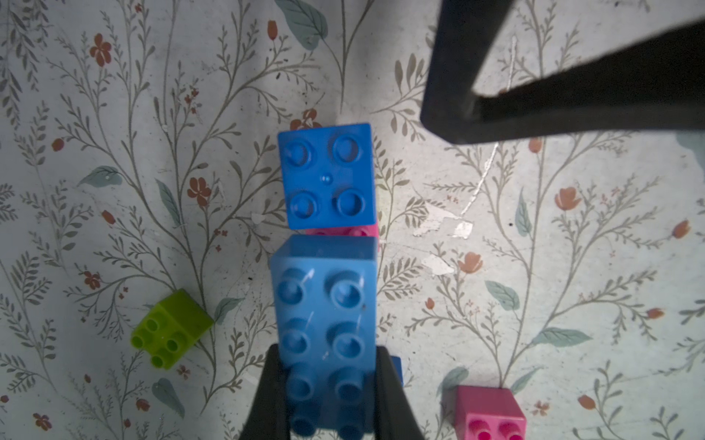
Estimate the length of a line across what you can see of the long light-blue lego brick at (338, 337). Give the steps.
Real span ≈ 2.7 cm
Edges: (278, 336), (375, 338)
Span in the image = √((375 − 278)² + (338 − 336)²) = 97 px
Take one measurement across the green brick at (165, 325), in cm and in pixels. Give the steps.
Real span ≈ 3.1 cm
Edges: (150, 310), (189, 348)
Span in the image = √((189 − 150)² + (348 − 310)²) = 54 px
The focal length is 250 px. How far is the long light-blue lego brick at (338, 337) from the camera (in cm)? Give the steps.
Depth = focal length × real span / span in the image = 250 × 2.7 / 97 = 7.0 cm
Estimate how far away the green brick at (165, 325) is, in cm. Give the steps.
Depth = focal length × real span / span in the image = 250 × 3.1 / 54 = 14.4 cm
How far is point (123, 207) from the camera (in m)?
0.159
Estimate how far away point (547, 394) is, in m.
0.151
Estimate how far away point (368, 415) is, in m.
0.063
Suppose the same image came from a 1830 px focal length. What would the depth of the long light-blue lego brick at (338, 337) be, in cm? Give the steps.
Depth = focal length × real span / span in the image = 1830 × 2.7 / 97 = 50.9 cm
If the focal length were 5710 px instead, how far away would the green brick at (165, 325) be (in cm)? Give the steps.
Depth = focal length × real span / span in the image = 5710 × 3.1 / 54 = 327.8 cm
